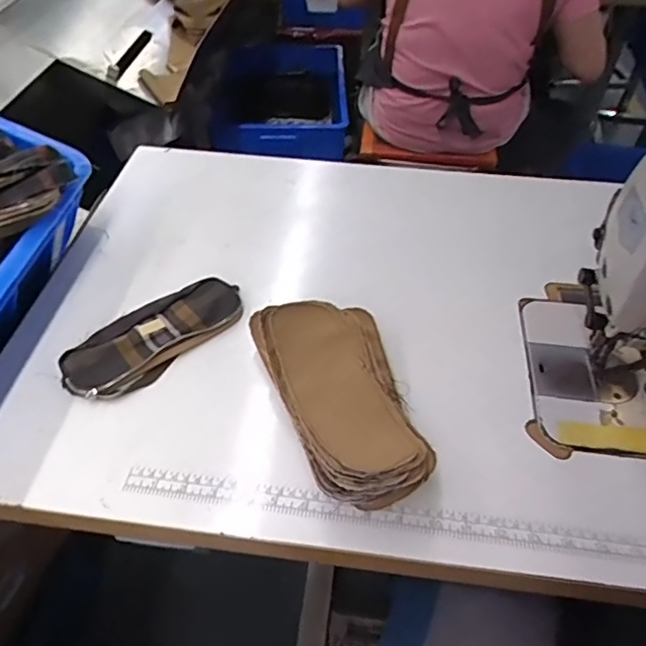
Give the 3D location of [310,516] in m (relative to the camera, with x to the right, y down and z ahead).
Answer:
(-0.010, 0.155, 0.433)

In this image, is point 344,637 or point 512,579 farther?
point 344,637

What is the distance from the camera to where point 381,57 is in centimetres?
116.5

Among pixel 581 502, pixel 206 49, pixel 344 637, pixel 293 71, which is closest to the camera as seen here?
pixel 581 502

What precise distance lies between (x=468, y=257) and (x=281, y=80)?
42.21 inches

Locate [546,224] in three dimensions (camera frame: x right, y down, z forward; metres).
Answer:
(0.312, -0.137, 0.757)

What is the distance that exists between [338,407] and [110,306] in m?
0.28

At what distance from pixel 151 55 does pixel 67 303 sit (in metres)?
0.82

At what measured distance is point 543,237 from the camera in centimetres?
78.2

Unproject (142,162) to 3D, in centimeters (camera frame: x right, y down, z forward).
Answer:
(-24.2, -21.5, 72.9)

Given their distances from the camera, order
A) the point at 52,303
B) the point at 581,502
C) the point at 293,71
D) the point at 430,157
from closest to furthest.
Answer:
the point at 581,502 → the point at 52,303 → the point at 430,157 → the point at 293,71

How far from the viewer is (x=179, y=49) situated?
3.894ft

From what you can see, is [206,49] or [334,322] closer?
[334,322]

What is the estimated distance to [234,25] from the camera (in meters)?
1.67

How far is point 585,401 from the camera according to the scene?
505 mm

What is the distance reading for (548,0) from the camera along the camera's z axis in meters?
1.03

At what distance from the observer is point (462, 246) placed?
914mm

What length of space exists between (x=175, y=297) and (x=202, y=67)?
1.05m

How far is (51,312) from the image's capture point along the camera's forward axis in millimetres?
565

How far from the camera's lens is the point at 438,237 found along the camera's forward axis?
0.92 meters

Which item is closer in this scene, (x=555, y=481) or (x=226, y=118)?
(x=555, y=481)

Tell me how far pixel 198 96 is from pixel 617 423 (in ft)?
4.04

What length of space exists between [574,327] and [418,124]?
2.486 feet
